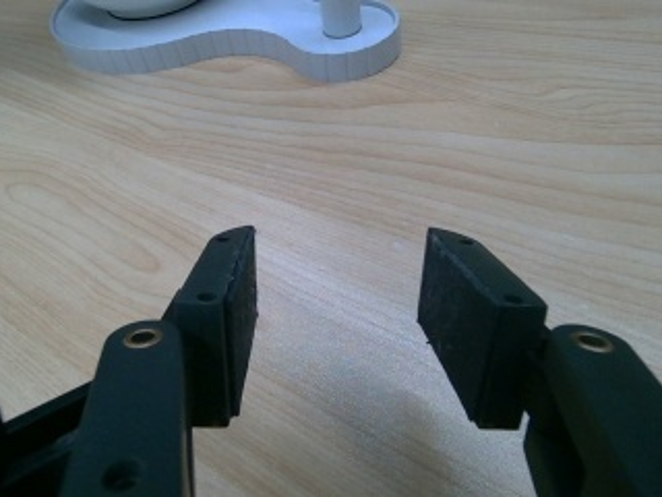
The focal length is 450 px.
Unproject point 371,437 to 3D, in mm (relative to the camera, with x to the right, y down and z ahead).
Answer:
(10, 49, 118)

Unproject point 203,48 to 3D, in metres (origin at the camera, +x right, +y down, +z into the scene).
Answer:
(-0.073, -0.114, 0.251)

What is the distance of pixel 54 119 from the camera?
23.4 centimetres

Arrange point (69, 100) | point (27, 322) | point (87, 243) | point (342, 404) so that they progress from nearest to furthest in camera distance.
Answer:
point (342, 404)
point (27, 322)
point (87, 243)
point (69, 100)

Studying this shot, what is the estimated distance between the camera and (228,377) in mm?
75

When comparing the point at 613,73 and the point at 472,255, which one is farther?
the point at 613,73

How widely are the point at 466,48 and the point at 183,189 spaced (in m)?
0.159

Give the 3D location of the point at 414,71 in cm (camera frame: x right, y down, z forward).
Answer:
(4.1, -8.7, 22.4)

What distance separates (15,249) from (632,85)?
26.7cm

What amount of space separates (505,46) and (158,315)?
0.207 m

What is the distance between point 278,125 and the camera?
0.208 meters

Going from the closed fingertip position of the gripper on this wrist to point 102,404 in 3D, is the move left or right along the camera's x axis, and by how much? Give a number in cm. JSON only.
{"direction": "left", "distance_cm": 3.0}

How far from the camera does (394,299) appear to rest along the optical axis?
0.471 feet

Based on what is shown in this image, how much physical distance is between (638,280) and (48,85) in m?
0.307

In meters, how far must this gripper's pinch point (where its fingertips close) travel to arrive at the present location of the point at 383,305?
0.035

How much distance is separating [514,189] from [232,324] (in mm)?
130

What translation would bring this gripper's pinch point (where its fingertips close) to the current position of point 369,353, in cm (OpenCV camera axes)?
(0.9, 2.4, 2.0)

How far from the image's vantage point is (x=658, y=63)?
208 millimetres

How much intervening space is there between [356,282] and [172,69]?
184 millimetres

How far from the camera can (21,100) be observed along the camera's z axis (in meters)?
0.252

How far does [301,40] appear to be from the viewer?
22.9cm

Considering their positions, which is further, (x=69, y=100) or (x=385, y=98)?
(x=69, y=100)

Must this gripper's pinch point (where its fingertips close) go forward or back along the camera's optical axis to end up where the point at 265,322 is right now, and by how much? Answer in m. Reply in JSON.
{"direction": "forward", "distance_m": 0.030}

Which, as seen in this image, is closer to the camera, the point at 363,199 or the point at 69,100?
the point at 363,199

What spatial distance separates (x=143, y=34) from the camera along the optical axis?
0.837 feet

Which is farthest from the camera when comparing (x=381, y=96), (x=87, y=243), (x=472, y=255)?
(x=381, y=96)

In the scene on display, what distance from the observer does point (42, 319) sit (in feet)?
0.496
